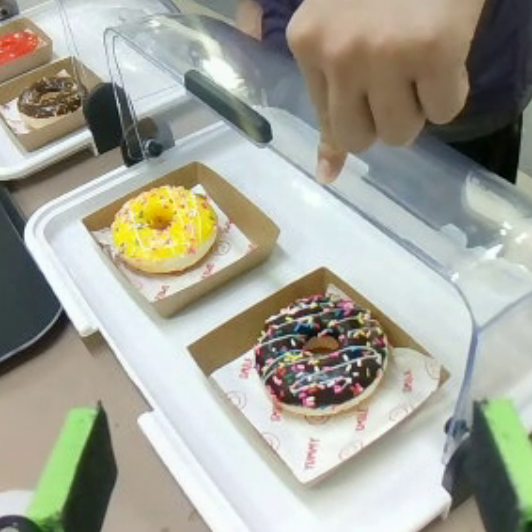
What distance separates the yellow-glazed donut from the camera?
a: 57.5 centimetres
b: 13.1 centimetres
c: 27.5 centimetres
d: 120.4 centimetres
a
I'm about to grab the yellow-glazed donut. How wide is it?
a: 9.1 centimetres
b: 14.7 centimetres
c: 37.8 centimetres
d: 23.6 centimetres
a
